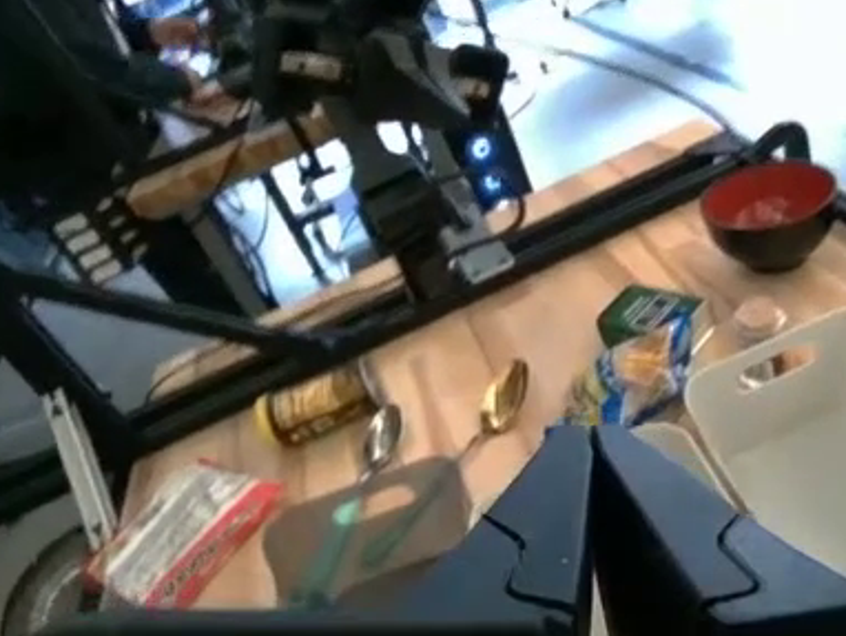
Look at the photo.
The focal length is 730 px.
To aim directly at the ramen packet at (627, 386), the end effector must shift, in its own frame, down.
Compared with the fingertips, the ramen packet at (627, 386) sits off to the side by 5.3 cm right.
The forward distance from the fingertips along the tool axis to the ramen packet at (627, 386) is 35.2 cm.
